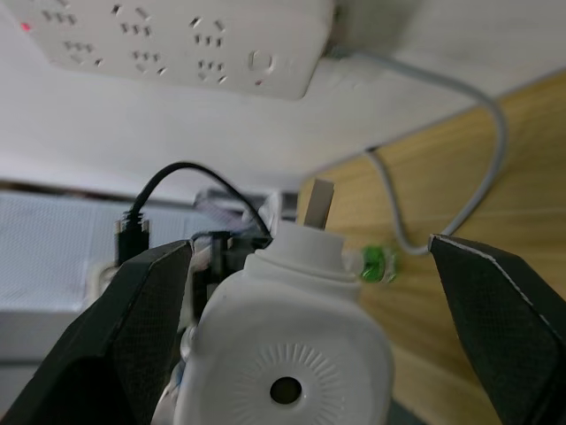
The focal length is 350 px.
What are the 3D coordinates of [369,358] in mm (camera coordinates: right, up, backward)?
(24, -41, -95)

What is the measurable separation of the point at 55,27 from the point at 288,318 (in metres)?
0.22

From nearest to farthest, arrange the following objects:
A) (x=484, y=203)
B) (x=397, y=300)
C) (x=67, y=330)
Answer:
(x=67, y=330), (x=484, y=203), (x=397, y=300)

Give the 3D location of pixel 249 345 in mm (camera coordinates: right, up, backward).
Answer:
(-9, -37, -94)

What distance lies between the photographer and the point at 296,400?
0.10 metres

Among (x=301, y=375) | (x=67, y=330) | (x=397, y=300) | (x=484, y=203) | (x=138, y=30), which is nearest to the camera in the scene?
(x=67, y=330)

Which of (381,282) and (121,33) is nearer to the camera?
(121,33)

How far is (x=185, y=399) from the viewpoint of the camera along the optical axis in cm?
9.2

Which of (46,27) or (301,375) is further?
(46,27)

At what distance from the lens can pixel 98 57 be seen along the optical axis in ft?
0.71

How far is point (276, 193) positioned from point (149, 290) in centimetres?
75.5

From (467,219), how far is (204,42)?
25.7 cm

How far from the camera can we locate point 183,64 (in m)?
0.22

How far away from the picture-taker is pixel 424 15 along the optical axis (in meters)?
0.22

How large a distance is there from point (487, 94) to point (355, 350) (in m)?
0.28

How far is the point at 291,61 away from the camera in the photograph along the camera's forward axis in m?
0.21

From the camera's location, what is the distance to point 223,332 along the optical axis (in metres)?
0.09

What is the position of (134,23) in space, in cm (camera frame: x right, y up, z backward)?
(-8.3, 10.5, -19.0)

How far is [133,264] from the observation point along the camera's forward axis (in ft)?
0.25

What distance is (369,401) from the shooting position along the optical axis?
0.311 ft

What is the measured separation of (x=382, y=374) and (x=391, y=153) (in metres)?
0.38

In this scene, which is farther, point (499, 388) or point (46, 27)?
point (46, 27)

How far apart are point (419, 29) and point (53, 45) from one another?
0.24 metres
